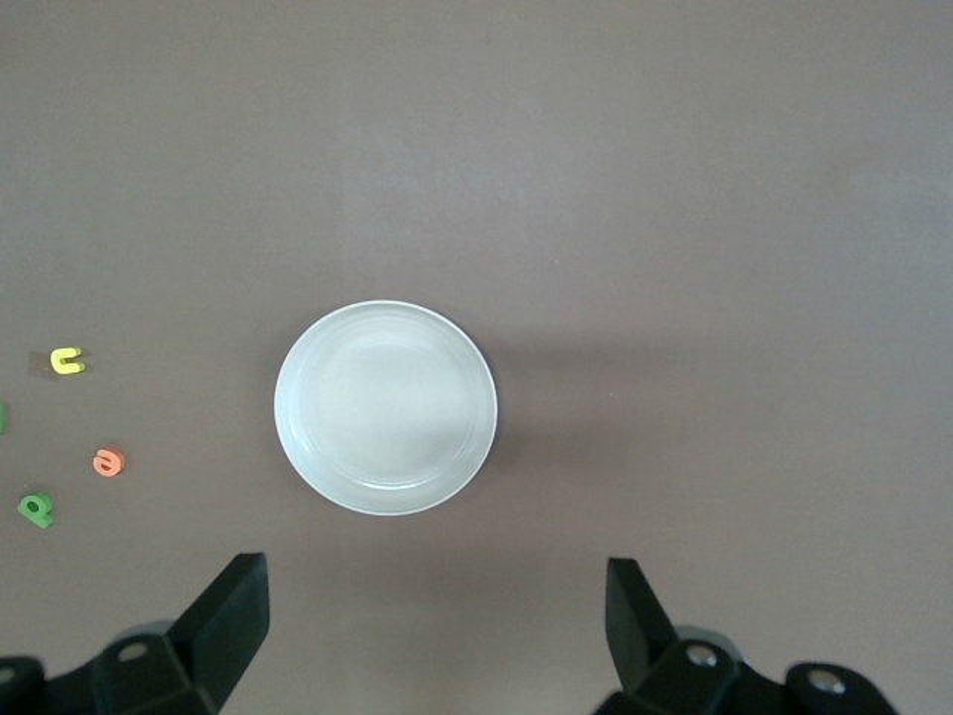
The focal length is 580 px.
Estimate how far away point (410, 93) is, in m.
0.489
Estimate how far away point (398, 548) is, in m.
0.563
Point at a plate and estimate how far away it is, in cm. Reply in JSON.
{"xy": [384, 393], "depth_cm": 53.1}
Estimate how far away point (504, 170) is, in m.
0.501
